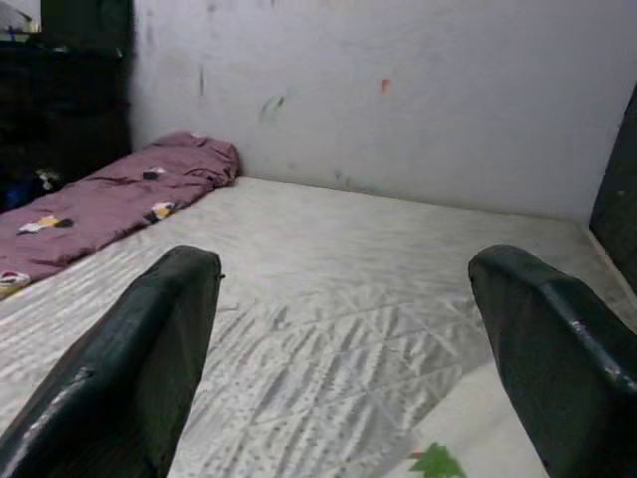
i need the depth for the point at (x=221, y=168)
About 150.8 cm.
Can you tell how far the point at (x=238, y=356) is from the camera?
About 70.0 cm.
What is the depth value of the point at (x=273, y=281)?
About 92.1 cm.
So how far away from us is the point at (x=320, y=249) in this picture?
About 107.3 cm.
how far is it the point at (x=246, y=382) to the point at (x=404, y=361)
About 27.0 cm.
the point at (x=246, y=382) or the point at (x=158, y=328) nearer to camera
The point at (x=158, y=328).
